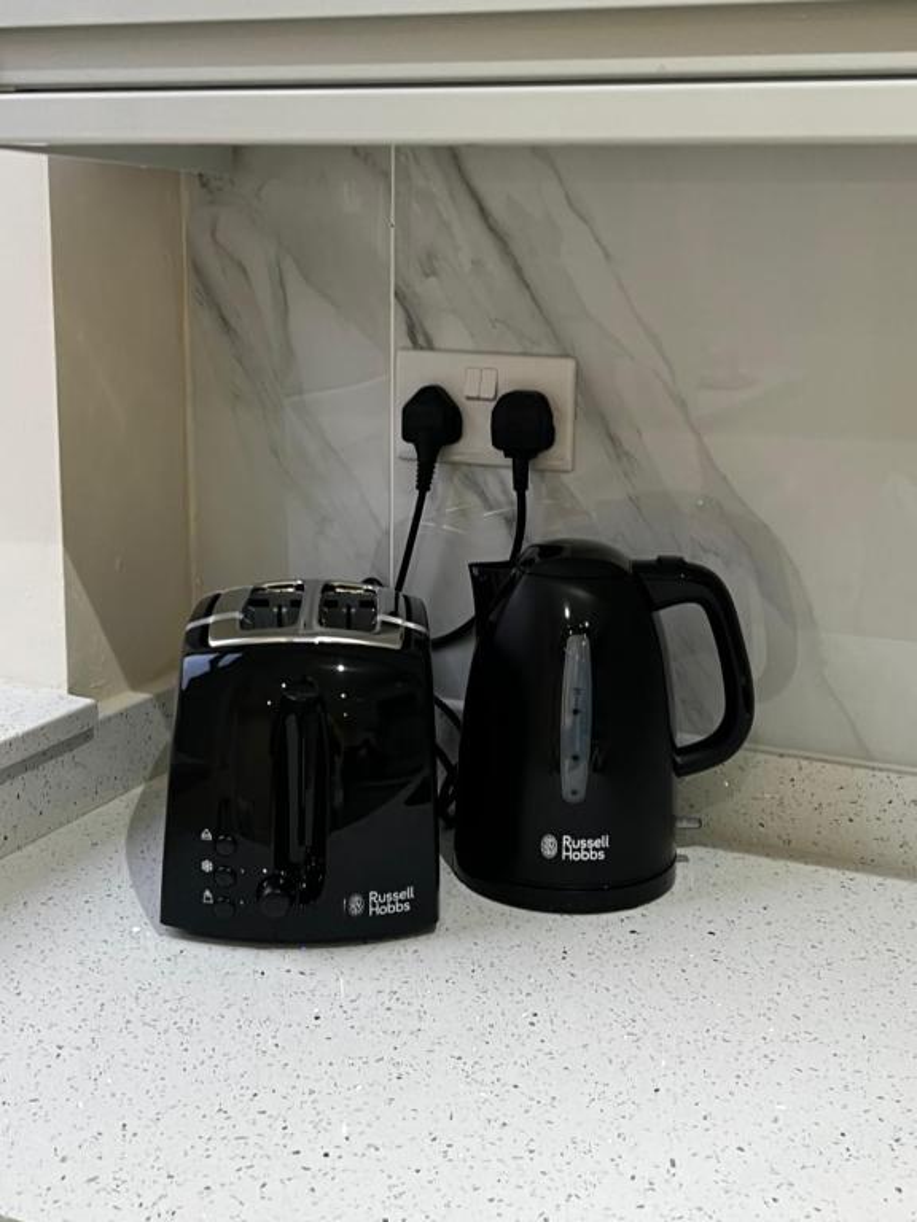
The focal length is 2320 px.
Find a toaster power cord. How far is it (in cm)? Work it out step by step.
Pixel: (427, 443)
Edge pixels: (400, 592), (437, 387)
Size in pixels = √((437 - 400)² + (592 - 387)²) = 208 px
Real size ≈ 15.5 cm
Distance from the camera = focal length × real size / size in pixels = 2320 × 15.5 / 208 = 172.9 cm
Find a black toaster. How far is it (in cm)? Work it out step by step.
Pixel: (304, 766)
Edge pixels: (292, 941), (317, 581)
Size in pixels = √((317 - 292)² + (941 - 581)²) = 361 px
Real size ≈ 23.5 cm
Distance from the camera = focal length × real size / size in pixels = 2320 × 23.5 / 361 = 151.0 cm
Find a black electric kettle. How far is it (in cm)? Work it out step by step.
Pixel: (583, 727)
Edge pixels: (548, 909), (612, 549)
Size in pixels = √((612 - 548)² + (909 - 549)²) = 366 px
Real size ≈ 24.7 cm
Distance from the camera = focal length × real size / size in pixels = 2320 × 24.7 / 366 = 156.6 cm
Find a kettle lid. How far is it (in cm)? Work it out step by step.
Pixel: (573, 559)
Edge pixels: (519, 557), (629, 560)
Size in pixels = √((629 - 519)² + (560 - 557)²) = 110 px
Real size ≈ 7.5 cm
Distance from the camera = focal length × real size / size in pixels = 2320 × 7.5 / 110 = 158.2 cm
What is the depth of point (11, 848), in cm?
165.7
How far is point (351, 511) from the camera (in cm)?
179.1
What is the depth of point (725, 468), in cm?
166.6
